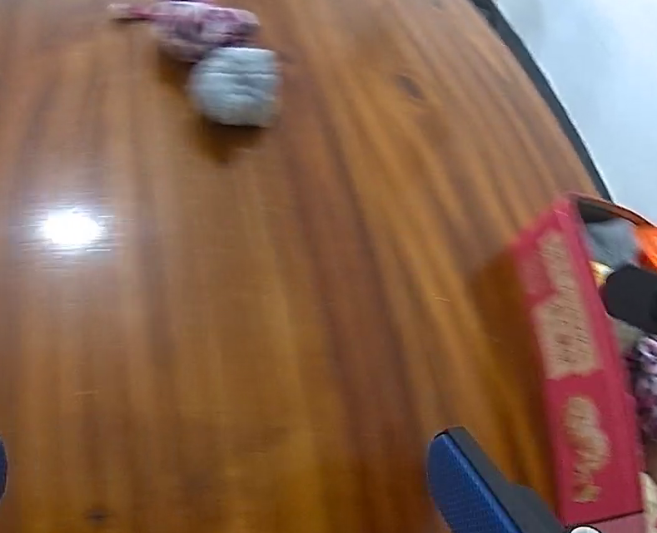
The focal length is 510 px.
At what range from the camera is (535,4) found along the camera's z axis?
1.901 meters

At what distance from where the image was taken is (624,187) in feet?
5.152

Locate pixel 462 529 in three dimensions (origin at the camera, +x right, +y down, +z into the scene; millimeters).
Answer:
(31, 54, 95)

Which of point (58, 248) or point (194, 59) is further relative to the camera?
point (194, 59)

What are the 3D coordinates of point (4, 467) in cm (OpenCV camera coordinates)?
(-7.2, 4.7, 9.3)

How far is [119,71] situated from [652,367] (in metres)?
0.374

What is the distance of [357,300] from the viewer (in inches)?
10.27

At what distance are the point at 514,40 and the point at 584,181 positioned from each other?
1925 mm

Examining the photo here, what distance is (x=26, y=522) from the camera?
5.68 inches

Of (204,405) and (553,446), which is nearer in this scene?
(204,405)

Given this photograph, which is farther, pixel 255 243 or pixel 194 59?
pixel 194 59

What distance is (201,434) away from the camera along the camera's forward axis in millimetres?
193

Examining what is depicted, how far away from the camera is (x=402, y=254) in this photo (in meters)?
0.292

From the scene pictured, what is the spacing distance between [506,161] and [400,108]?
0.104 m

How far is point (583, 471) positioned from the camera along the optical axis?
251mm

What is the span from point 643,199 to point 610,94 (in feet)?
1.325

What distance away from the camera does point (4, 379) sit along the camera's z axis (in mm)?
166
